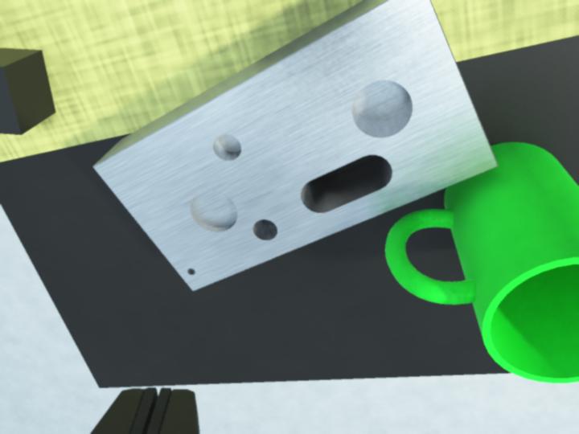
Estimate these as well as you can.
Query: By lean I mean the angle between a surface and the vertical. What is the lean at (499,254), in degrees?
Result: about 0 degrees
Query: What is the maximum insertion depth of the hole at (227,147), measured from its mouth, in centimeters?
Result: about 1.1 cm
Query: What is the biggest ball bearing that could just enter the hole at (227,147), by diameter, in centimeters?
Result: about 1.4 cm
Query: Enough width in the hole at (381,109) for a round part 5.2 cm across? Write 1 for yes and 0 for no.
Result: 0
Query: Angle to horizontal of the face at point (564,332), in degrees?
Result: about 90 degrees
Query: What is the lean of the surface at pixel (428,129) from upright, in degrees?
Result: about 90 degrees
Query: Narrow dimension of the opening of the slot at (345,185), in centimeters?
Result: about 2.0 cm
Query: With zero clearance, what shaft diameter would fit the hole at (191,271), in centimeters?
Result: about 0.5 cm
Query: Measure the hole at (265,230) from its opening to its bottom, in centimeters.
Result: about 1.6 cm
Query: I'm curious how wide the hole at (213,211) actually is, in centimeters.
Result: about 2.6 cm
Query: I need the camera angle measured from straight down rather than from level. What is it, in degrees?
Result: about 32 degrees
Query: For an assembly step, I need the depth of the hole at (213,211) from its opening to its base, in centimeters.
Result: about 0.5 cm
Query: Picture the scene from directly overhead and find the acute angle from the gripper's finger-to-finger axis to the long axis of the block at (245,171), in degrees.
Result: about 29 degrees
